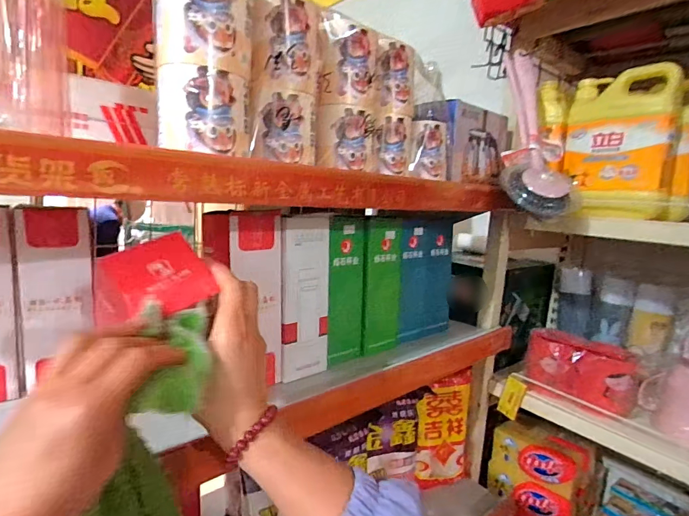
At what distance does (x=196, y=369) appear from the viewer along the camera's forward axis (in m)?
0.284

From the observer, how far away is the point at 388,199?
47.4cm

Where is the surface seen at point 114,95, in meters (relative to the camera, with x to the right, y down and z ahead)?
(-0.270, -0.191, 0.471)

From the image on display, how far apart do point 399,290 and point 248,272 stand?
284 mm

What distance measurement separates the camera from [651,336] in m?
0.860

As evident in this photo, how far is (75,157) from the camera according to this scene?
0.264m

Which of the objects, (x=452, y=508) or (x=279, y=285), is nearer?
(x=279, y=285)

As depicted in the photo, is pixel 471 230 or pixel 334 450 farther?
pixel 471 230

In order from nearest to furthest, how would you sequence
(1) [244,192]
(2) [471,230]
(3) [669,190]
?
(1) [244,192], (3) [669,190], (2) [471,230]

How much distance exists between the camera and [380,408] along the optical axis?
69.4cm

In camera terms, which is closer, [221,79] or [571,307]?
[221,79]

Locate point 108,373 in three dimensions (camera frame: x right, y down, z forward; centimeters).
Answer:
(-13.8, 6.8, 23.6)

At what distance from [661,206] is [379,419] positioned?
2.015 ft

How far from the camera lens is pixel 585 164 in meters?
0.713

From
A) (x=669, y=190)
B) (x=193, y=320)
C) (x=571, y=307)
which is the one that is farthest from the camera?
(x=571, y=307)

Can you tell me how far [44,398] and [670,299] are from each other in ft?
3.197

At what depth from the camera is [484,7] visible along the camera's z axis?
658mm

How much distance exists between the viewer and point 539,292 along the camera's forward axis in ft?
3.364

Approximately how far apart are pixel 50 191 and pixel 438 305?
0.638 m

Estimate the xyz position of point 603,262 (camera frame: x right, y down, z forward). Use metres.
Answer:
(0.595, 0.009, 0.926)

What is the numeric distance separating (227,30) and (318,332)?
0.366m

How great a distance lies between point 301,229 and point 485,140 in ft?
1.180

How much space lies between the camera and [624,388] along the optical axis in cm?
68.5
